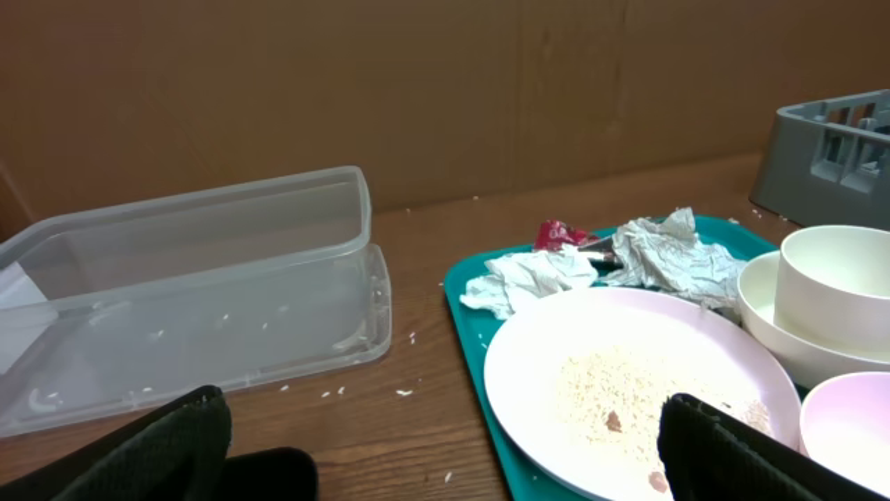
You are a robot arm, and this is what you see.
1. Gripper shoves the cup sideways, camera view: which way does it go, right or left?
right
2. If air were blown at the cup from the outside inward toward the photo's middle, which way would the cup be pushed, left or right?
left
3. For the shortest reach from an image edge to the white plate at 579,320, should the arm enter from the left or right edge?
right
